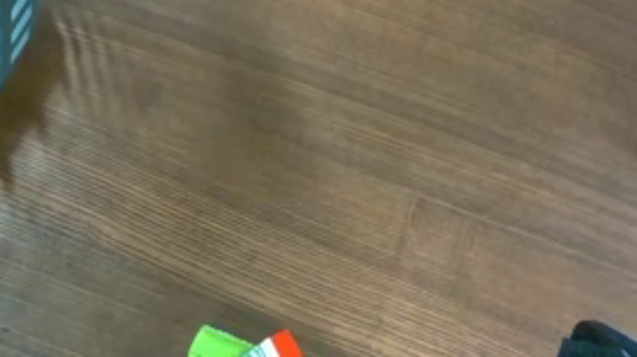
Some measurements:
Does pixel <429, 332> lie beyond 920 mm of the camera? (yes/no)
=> No.
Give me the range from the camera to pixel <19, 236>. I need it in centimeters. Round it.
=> About 38 cm from the camera.
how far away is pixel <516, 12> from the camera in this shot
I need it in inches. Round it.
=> It's roughly 21 in from the lens.
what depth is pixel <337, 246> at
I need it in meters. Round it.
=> Maybe 0.43 m.
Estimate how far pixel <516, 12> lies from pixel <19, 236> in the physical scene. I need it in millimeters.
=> Approximately 355 mm.
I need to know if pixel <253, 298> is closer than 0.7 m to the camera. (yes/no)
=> Yes.
